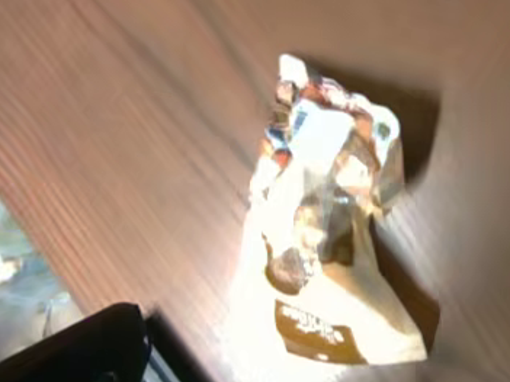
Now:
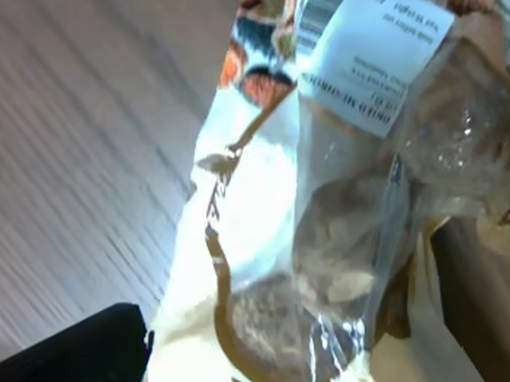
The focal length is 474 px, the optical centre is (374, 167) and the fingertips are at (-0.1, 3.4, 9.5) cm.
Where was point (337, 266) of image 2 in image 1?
[308, 229]
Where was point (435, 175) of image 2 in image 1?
[346, 186]
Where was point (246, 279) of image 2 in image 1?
[280, 252]
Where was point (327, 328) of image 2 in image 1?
[306, 259]
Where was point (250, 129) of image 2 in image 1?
[273, 175]
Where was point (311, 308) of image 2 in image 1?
[301, 252]
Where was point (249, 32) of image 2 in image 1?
[274, 134]
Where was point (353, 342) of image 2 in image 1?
[316, 262]
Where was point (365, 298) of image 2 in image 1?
[322, 244]
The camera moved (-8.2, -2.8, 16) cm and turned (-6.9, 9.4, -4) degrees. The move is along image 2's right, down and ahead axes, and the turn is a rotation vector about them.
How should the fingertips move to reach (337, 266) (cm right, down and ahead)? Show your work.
In image 1: (308, 229)
Lens distortion: small
With the camera's turn undone = (308, 229) rotated by (6.9, -9.4, 4) degrees = (225, 165)
Shift in x = 225 - 337 = -112 px
Pixels from centre = 225 - 374 = -149 px
Depth = (focal length * move right - pixels from centre * move ahead) / shift = (474 * (-8.2) - (-149) * 16) / (-112) = (-3886.8 - (-2384)) / (-112) = -1502.8 / (-112) = 13.4 cm
Right of the camera = (x - centre x) * depth / focal length = (337 - 374) * 13.4 / 474 = -1.0 cm
Down from the camera = (y - centre y) * depth / focal length = (266 - 167) * 13.4 / 474 = 2.8 cm
From the fingertips = (right, down, depth) - fingertips = (-1.0, 2.8, 13.4) - (-0.1, 3.4, 9.5) = (-0.9, -0.6, 3.9) cm
Between the fingers? no
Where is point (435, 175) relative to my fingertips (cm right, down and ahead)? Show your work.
In image 1: (346, 186)
Lens distortion: small
With the camera's turn undone = (346, 186) rotated by (6.9, -9.4, 4) degrees = (267, 124)
Shift in x = 267 - 435 = -168 px
Pixels from centre = 267 - 374 = -107 px
Depth = (focal length * move right - pixels from centre * move ahead) / shift = (474 * (-8.2) - (-107) * 16) / (-168) = (-3886.8 - (-1712)) / (-168) = -2174.8 / (-168) = 12.9 cm
Right of the camera = (x - centre x) * depth / focal length = (435 - 374) * 12.9 / 474 = 1.7 cm
Down from the camera = (y - centre y) * depth / focal length = (175 - 167) * 12.9 / 474 = 0.2 cm
From the fingertips = (right, down, depth) - fingertips = (1.7, 0.2, 12.9) - (-0.1, 3.4, 9.5) = (1.8, -3.2, 3.4) cm
Between the fingers? no
